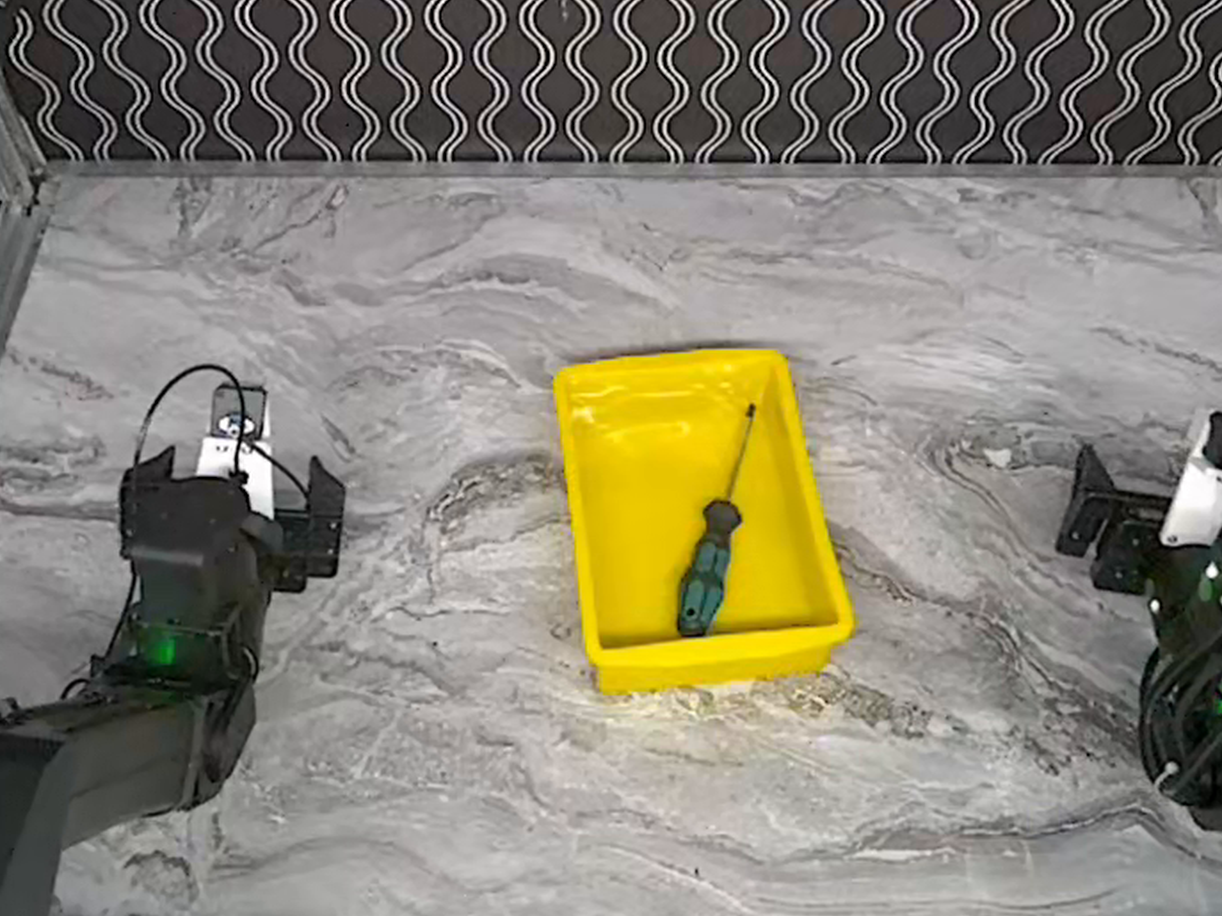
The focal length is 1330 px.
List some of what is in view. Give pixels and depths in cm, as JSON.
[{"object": "green handled screwdriver", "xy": [703, 593], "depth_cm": 92.7}, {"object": "yellow plastic bin", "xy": [650, 447], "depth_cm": 104.1}]
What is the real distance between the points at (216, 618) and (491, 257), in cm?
51.1
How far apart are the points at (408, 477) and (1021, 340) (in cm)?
52.4
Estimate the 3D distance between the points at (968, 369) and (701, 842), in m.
0.45
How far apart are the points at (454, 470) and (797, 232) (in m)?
0.39
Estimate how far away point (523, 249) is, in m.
1.18
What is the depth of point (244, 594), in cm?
74.0
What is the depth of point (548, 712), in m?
0.91
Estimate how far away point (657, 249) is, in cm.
117.9
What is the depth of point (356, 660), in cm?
93.1
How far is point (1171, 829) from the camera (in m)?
0.86
